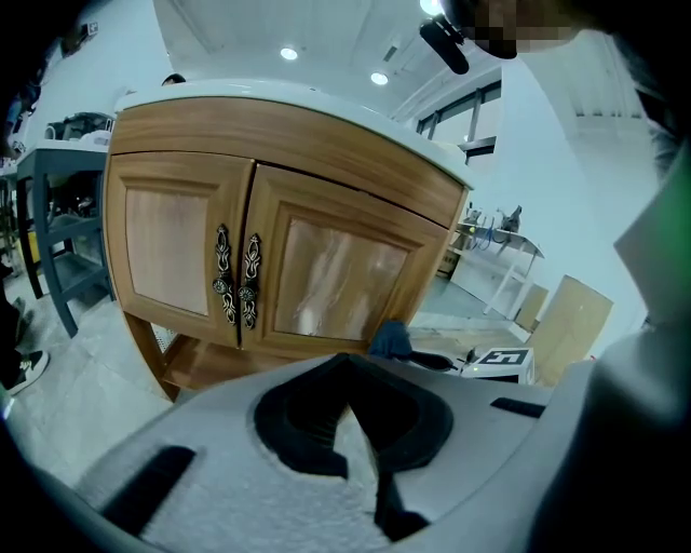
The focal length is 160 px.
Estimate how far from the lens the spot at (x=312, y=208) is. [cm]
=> 18.0 centimetres.
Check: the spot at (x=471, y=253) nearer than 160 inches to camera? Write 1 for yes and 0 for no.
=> 1
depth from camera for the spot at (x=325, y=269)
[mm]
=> 221 millimetres.
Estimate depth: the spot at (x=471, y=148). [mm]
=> 2345 millimetres.
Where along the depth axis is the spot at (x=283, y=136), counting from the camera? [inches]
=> 5.5 inches.
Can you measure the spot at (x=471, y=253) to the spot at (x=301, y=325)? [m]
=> 2.163 metres.
